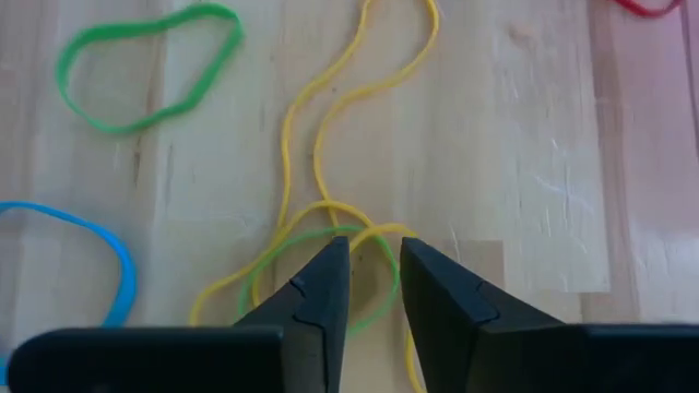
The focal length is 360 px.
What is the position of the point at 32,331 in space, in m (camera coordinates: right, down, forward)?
(-0.111, 0.048, 0.124)

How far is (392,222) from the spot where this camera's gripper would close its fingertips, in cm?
3.0

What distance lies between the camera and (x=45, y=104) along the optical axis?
134mm

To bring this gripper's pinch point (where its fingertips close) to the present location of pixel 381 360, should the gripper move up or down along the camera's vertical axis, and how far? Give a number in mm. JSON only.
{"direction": "down", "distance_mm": 42}

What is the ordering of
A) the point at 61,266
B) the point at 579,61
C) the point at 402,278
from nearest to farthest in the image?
the point at 402,278 < the point at 61,266 < the point at 579,61

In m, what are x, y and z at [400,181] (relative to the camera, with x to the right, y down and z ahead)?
(0.020, -0.005, 0.140)

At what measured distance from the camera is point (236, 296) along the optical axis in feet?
0.426

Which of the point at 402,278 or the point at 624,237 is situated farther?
the point at 624,237

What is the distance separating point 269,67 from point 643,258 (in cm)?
16.9

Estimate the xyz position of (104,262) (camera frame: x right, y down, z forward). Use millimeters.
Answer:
(-89, 25, 129)

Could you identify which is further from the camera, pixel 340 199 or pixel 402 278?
pixel 340 199

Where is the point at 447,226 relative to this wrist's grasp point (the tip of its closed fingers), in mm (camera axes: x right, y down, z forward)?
(28, -6, 30)

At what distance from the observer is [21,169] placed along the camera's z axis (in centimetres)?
13.1

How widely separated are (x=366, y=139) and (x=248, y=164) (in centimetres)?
4.7

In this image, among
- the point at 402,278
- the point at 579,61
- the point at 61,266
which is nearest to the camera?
the point at 402,278

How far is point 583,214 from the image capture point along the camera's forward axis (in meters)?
0.143

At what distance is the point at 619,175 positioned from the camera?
14.6 centimetres

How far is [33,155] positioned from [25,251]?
0.035 metres

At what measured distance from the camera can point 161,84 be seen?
0.454 feet

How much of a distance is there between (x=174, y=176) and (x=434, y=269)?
10.3cm

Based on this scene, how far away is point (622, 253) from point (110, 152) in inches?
8.04

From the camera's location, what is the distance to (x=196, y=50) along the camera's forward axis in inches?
5.55

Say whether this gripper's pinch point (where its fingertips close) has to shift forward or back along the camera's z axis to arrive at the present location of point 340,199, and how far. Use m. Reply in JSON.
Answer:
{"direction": "forward", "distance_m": 0.028}

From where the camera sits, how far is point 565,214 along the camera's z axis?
0.143 metres

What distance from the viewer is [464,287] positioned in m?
0.074

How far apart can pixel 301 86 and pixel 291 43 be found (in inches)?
0.75
